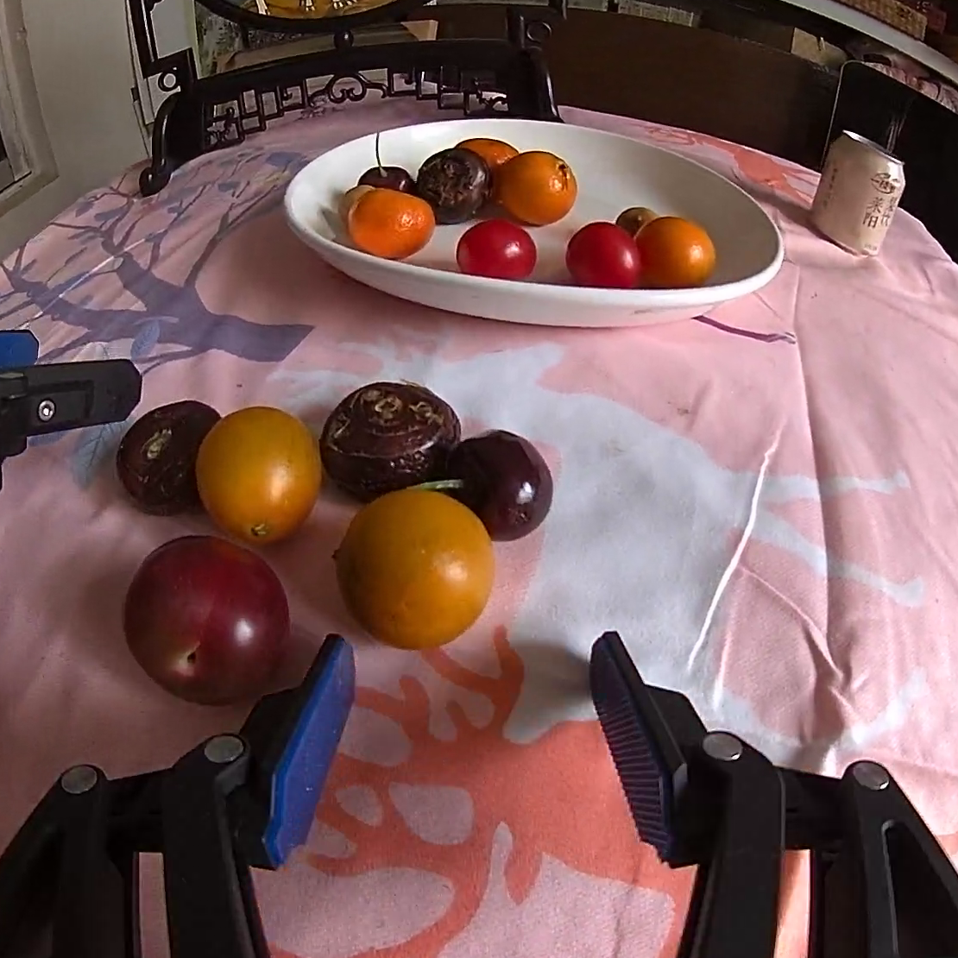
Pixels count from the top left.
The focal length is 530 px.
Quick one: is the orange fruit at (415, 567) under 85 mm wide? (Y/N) Y.
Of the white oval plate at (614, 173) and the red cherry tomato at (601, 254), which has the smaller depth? The red cherry tomato.
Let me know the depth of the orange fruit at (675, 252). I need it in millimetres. 190 mm.
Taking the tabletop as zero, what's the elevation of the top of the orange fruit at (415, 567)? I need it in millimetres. 29 mm.
